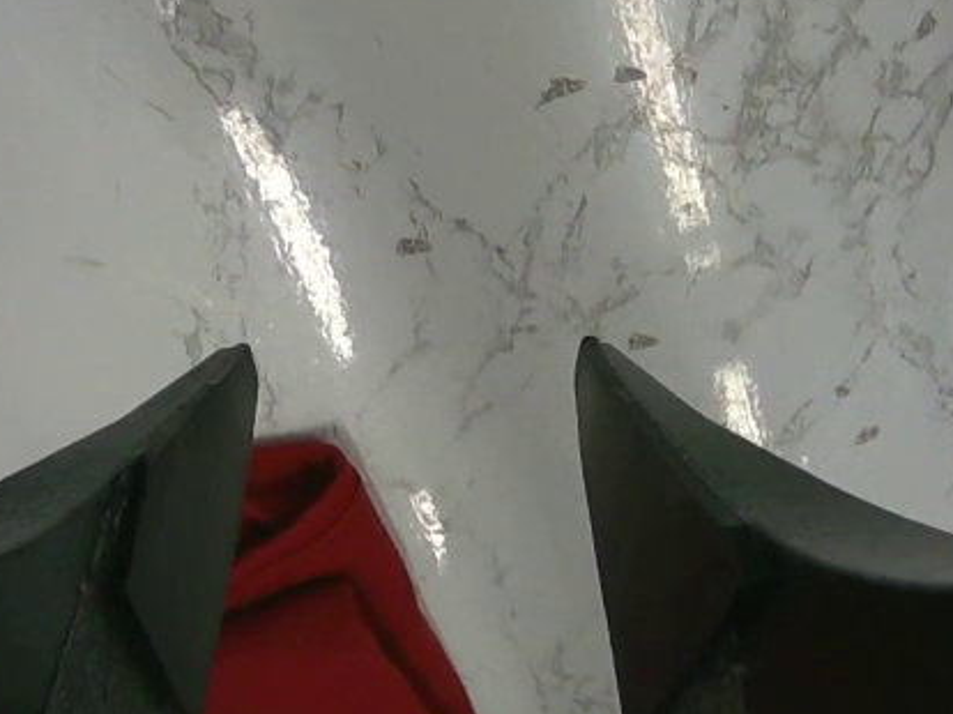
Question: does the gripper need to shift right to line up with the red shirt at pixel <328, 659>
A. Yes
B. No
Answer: B

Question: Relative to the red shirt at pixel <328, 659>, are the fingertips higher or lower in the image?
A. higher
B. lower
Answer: A

